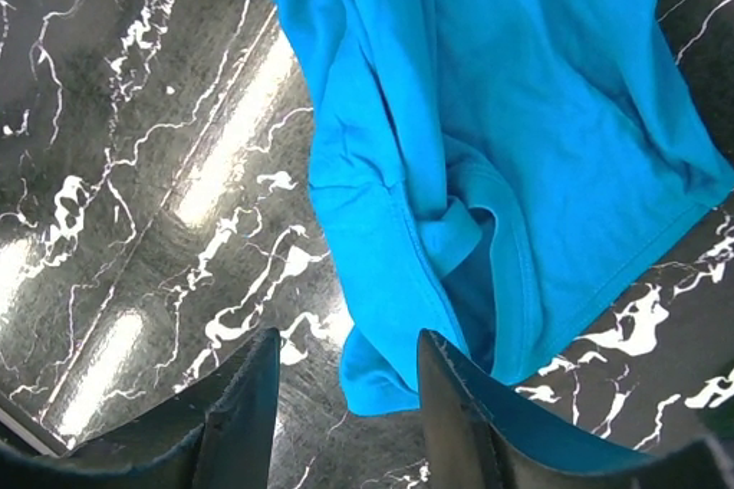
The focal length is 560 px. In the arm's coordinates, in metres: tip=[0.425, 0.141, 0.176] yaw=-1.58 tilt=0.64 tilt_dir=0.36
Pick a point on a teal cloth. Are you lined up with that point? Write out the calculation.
Teal cloth: pixel (514, 154)
Where the gripper would land if it went straight down: (412, 244)
Gap right in the picture ≈ 0.042 m
Gap up in the picture ≈ 0.036 m
Picture right, in the arm's axes = (cos(yaw), sin(yaw)) = (cos(-1.58), sin(-1.58)) = (-0.009, -1.000)
Picture up, in the arm's axes = (-sin(yaw), cos(yaw)) = (1.000, -0.009)
Move = gap right × picture right + gap up × picture up = 0.042 × (-0.009, -1.000) + 0.036 × (1.000, -0.009) = (0.036, -0.042) m
Target = tip + move = (0.425, 0.141) + (0.036, -0.042) = (0.461, 0.099) m
Length of the move = √(0.036² + (-0.042)²) = 0.055 m
Lined up (within 0.02 m)? 0.055 ≥ 0.02, so no
